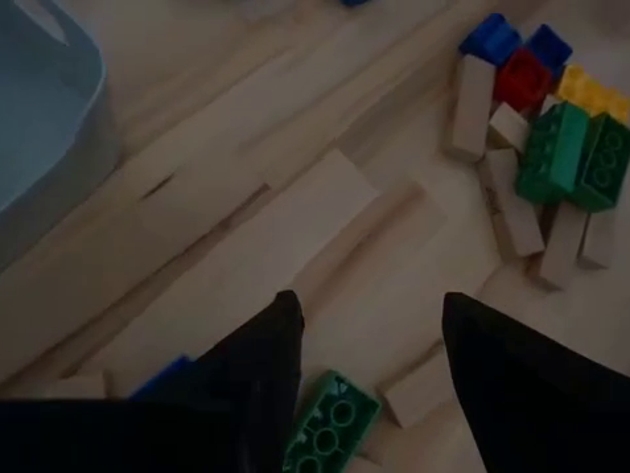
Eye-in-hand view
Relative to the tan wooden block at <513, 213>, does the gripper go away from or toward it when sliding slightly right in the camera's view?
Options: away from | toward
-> toward
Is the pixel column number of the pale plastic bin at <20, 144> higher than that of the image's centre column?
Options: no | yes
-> no
